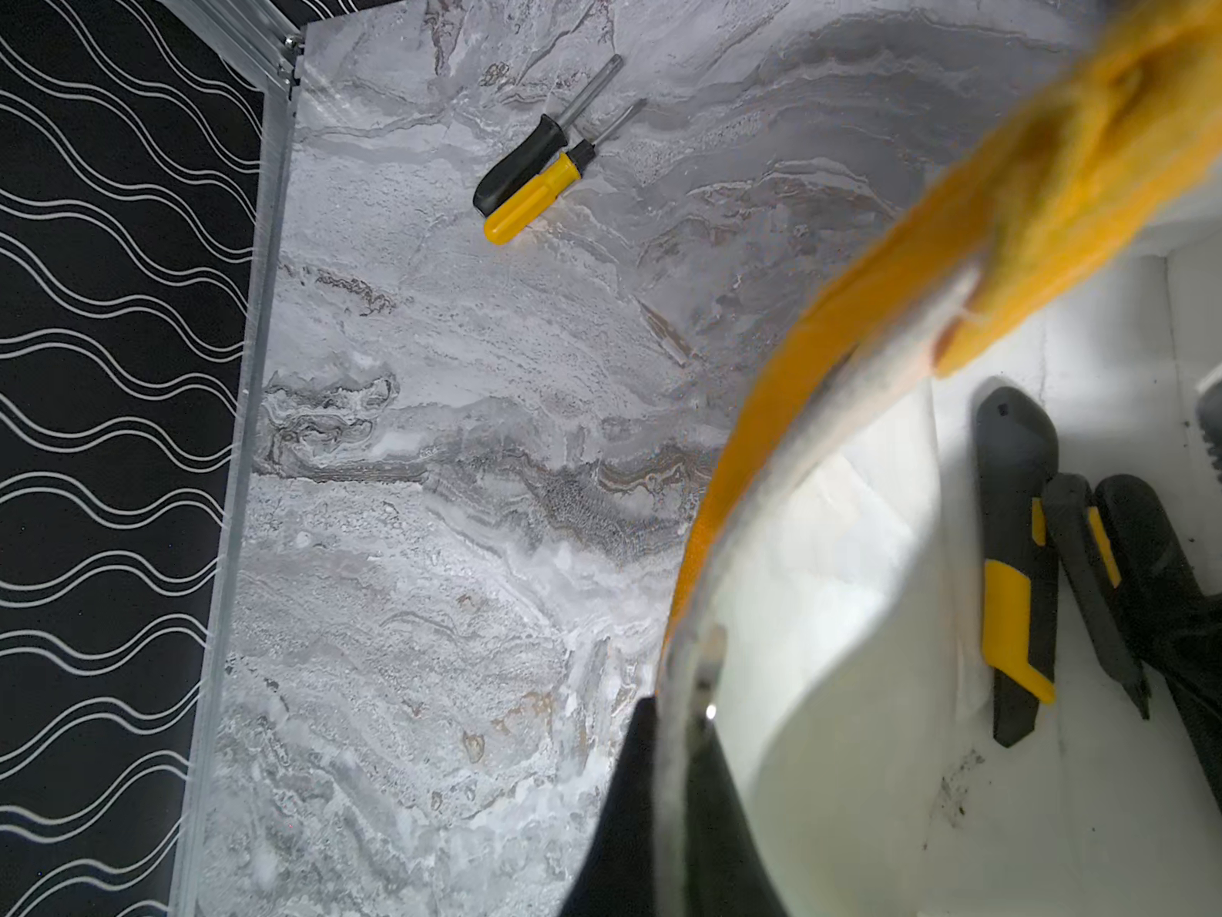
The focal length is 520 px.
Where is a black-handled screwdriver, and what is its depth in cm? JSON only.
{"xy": [530, 156], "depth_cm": 34.9}
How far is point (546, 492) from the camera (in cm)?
31.8
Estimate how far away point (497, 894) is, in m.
0.277
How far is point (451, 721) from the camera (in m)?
0.300
